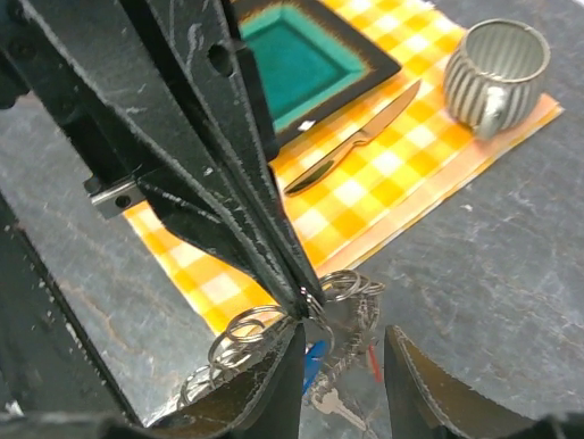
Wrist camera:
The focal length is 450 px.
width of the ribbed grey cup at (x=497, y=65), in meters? ~0.093 m.
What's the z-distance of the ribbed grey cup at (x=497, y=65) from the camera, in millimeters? ~465 mm.
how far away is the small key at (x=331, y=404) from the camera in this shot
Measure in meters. ~0.360 m.
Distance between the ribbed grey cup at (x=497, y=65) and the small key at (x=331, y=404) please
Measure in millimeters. ~382 mm.
